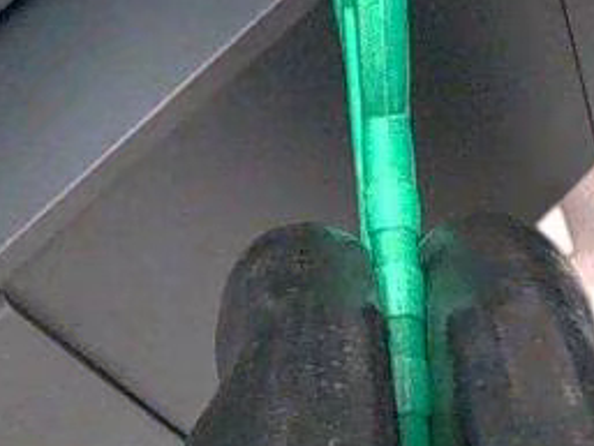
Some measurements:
**quick check: the point at (250, 290) or the point at (52, 102) closer to cam?**
The point at (250, 290)

**quick check: the point at (93, 75) or the point at (468, 259) closer to cam?**
The point at (468, 259)

**quick check: the point at (588, 417) or the point at (33, 65) closer to cam?**
The point at (588, 417)

**distance camera the point at (493, 285)
Give it in millimeters.**
74 millimetres

